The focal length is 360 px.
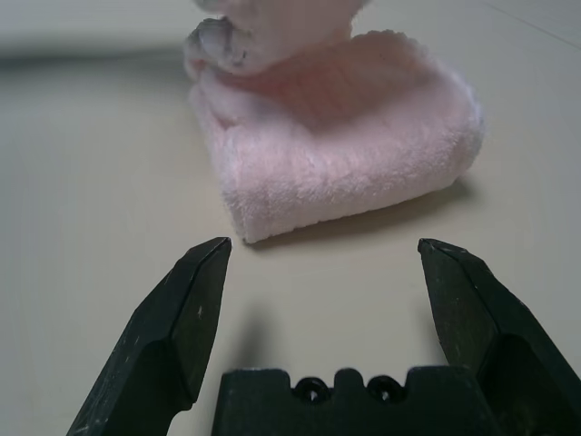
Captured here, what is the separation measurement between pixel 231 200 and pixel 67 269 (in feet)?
0.26

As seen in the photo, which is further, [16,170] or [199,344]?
[16,170]

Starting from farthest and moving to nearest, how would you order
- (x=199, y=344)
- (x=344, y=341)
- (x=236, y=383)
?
(x=344, y=341) > (x=199, y=344) > (x=236, y=383)

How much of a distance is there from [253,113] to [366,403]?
16.5 centimetres

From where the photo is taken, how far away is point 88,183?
0.656 feet

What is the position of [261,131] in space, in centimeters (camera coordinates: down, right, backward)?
(-4.4, -1.2, -18.4)

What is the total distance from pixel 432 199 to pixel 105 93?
0.788 feet

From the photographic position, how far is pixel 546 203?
0.700 feet

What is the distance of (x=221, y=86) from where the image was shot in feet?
0.70

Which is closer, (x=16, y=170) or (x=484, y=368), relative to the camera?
(x=484, y=368)

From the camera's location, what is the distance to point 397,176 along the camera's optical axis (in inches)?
6.89

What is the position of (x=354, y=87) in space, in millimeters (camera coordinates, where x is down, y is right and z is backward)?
(-72, 38, -199)

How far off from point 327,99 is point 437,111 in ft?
0.19

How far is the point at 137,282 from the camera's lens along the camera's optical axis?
16.0cm

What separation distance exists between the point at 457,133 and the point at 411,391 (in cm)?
14.7

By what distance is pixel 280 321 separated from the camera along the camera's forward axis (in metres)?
0.15

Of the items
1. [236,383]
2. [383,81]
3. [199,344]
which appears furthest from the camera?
[383,81]

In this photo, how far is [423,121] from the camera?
7.02 inches

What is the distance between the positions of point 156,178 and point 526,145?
0.824ft

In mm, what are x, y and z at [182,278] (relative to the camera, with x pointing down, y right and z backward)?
(15, -27, -93)

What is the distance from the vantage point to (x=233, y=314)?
0.503ft

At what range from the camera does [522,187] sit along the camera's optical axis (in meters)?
0.22
